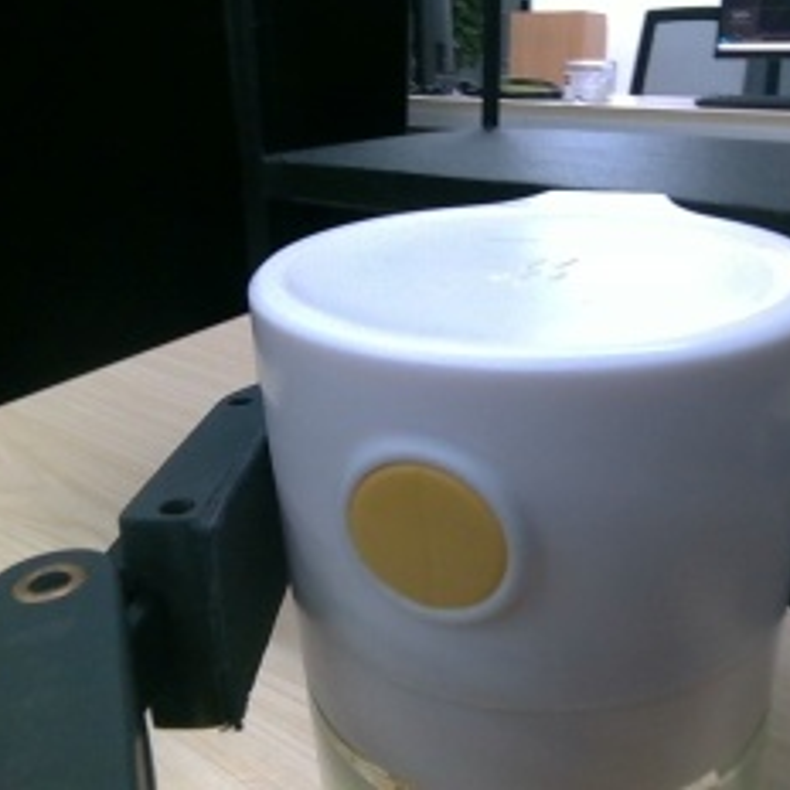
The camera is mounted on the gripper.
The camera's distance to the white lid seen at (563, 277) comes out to 72 mm.
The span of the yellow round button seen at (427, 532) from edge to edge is 14 mm.
